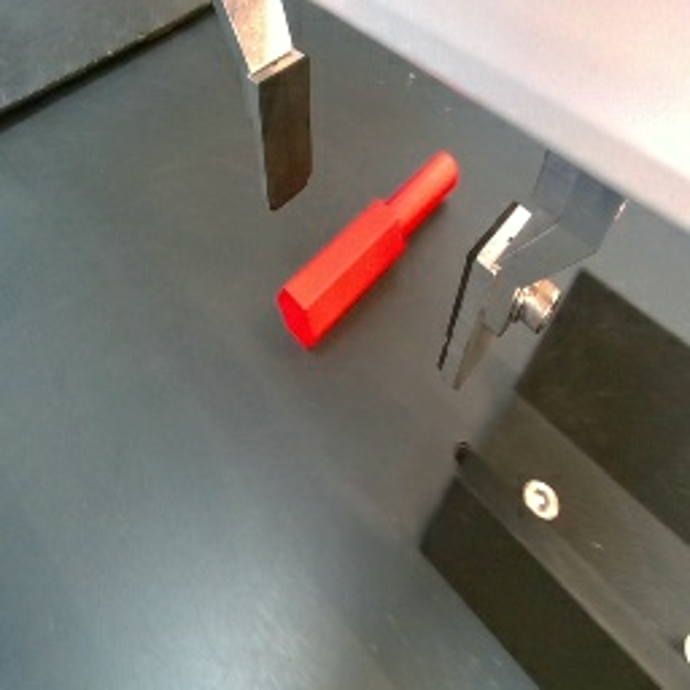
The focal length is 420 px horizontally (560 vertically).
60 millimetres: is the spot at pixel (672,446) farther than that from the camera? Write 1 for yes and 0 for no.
1
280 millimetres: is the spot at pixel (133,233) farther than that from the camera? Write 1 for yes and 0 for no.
0
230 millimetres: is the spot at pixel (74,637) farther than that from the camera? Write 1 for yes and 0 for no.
0
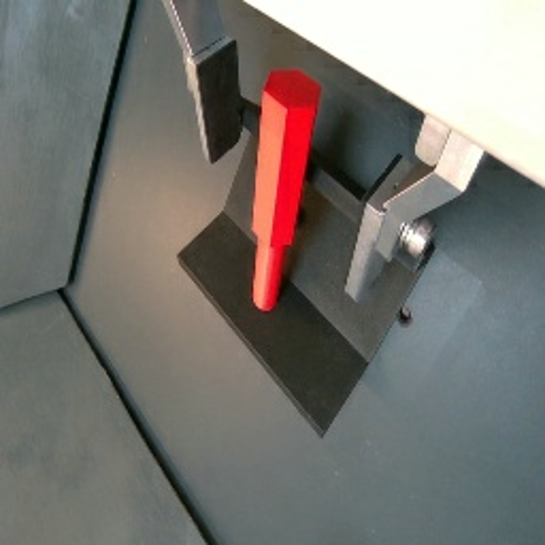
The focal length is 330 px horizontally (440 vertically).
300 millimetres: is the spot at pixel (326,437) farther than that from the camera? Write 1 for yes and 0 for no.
0
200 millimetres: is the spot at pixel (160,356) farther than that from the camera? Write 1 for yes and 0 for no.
1
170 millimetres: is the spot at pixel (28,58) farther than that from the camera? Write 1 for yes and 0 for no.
1
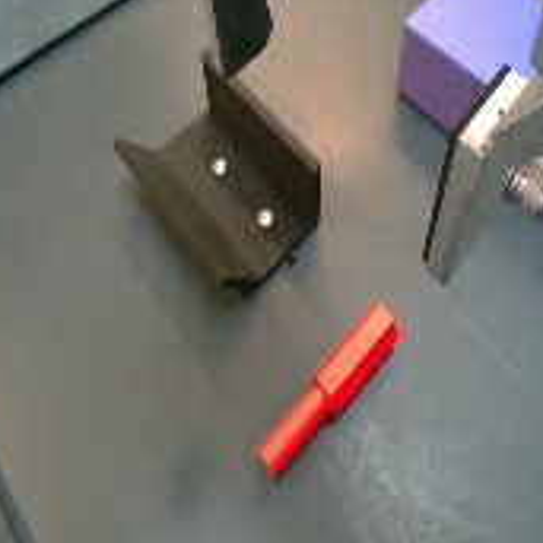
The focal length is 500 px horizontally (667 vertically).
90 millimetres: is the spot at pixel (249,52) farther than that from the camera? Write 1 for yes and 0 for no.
1
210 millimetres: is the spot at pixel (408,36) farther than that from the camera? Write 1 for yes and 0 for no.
1
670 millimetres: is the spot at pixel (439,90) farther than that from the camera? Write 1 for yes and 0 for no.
0
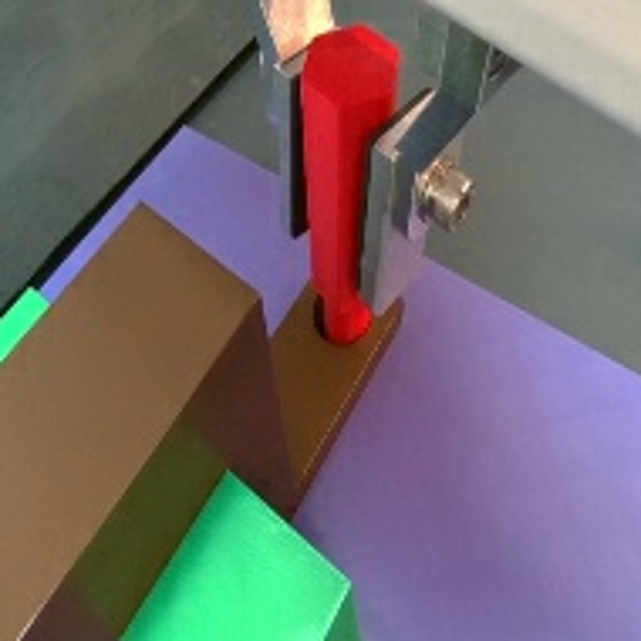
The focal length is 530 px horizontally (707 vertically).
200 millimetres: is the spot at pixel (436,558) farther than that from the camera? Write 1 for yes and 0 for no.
0
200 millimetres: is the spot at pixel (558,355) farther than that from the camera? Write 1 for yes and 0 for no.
0
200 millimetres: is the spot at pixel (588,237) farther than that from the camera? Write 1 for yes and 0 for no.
1
